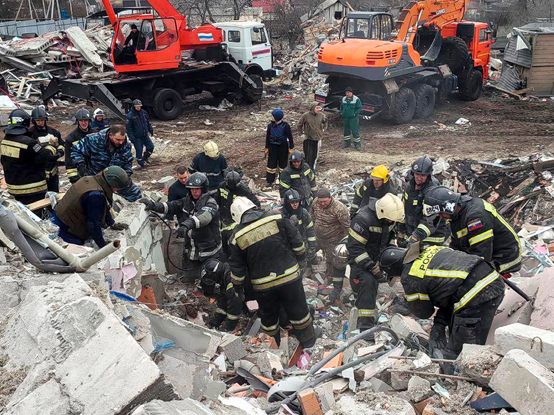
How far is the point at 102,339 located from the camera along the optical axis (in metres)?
2.63

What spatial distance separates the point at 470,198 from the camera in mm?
4521

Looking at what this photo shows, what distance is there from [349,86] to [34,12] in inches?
893

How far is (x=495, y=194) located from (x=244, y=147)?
19.2ft

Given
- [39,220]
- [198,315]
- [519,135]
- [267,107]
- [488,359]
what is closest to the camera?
[488,359]

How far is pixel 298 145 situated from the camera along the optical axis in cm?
1176

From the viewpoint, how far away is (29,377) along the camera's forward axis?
8.47ft

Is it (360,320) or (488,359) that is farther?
(360,320)

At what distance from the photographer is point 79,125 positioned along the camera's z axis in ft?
24.5

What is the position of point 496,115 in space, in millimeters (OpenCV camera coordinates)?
(5913, -2495, 13472)

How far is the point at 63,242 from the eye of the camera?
437 centimetres

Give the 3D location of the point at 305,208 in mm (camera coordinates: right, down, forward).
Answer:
(405, 10, 7039)

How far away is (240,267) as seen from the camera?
4.80 m

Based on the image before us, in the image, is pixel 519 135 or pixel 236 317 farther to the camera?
pixel 519 135

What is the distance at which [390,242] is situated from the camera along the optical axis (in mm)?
5450

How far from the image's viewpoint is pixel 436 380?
10.8ft

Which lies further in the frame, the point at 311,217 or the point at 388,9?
the point at 388,9

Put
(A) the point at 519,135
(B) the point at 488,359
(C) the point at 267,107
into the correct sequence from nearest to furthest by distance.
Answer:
(B) the point at 488,359 < (A) the point at 519,135 < (C) the point at 267,107

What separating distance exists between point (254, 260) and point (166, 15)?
1091cm

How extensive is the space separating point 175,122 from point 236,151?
123 inches

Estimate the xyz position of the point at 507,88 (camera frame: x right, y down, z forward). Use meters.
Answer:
(7.14, -3.68, 15.49)

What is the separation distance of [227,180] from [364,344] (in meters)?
2.72

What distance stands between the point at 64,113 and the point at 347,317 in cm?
1180
